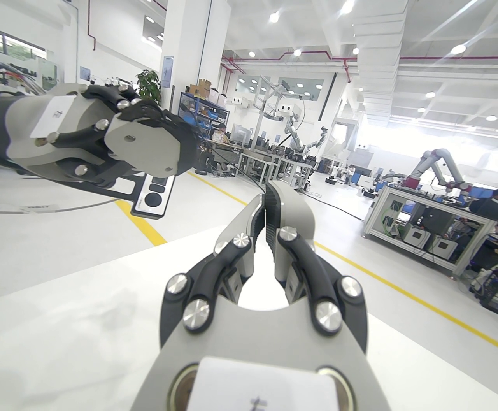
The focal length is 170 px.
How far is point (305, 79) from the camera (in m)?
6.077
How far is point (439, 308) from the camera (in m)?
1.545
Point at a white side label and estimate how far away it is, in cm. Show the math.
Pixel: (225, 384)
Edges: (194, 384), (334, 384)
Span in pixels = 334 - 194 = 140 px
Actual span: about 3.3 cm
Depth = focal length * actual span / span in pixels = 170 * 3.3 / 140 = 4.0 cm
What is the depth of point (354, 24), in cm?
342.3
